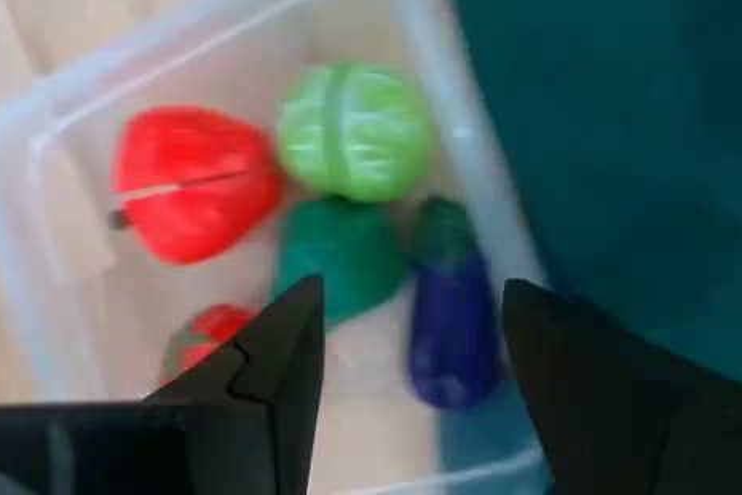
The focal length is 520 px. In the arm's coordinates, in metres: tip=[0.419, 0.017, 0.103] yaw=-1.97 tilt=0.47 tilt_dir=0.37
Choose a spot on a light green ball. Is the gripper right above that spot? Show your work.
Light green ball: at (351, 131)
Where the gripper would land: (460, 263)
Error right in the image ~ -0.032 m
Error up in the image ~ 0.043 m
Image right, in the arm's axes = (cos(yaw), sin(yaw)) = (cos(-1.97), sin(-1.97)) = (-0.389, -0.921)
Image up, in the arm's axes = (-sin(yaw), cos(yaw)) = (0.921, -0.389)
Move = error right * image right + error up * image up = -0.032 * (-0.389, -0.921) + 0.043 * (0.921, -0.389) = (0.052, 0.013) m
Target = tip + move = (0.419, 0.017) + (0.052, 0.013) = (0.471, 0.030) m
Length of the move = sqrt(0.052**2 + 0.013**2) = 0.054 m
Lined up (within 0.02 m)? 0.054 >= 0.02, so no
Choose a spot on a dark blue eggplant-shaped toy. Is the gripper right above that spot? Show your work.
Dark blue eggplant-shaped toy: at (452, 326)
Where the gripper would land: (460, 263)
Error right in the image ~ -0.003 m
Error up in the image ~ -0.021 m
Image right, in the arm's axes = (cos(yaw), sin(yaw)) = (cos(-1.97), sin(-1.97)) = (-0.389, -0.921)
Image up, in the arm's axes = (-sin(yaw), cos(yaw)) = (0.921, -0.389)
Move = error right * image right + error up * image up = -0.003 * (-0.389, -0.921) + (-0.021) * (0.921, -0.389) = (-0.018, 0.011) m
Target = tip + move = (0.419, 0.017) + (-0.018, 0.011) = (0.401, 0.028) m
Length of the move = sqrt((-0.018)**2 + 0.011**2) = 0.021 m
Lined up (within 0.02 m)? 0.021 >= 0.02, so no
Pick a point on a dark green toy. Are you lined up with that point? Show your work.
Dark green toy: at (339, 246)
Where the gripper would land: (460, 263)
Error right in the image ~ -0.038 m
Error up in the image ~ 0.006 m
Image right, in the arm's axes = (cos(yaw), sin(yaw)) = (cos(-1.97), sin(-1.97)) = (-0.389, -0.921)
Image up, in the arm's axes = (-sin(yaw), cos(yaw)) = (0.921, -0.389)
Move = error right * image right + error up * image up = -0.038 * (-0.389, -0.921) + 0.006 * (0.921, -0.389) = (0.020, 0.033) m
Target = tip + move = (0.419, 0.017) + (0.020, 0.033) = (0.439, 0.050) m
Length of the move = sqrt(0.020**2 + 0.033**2) = 0.039 m
Lined up (within 0.02 m)? 0.039 >= 0.02, so no
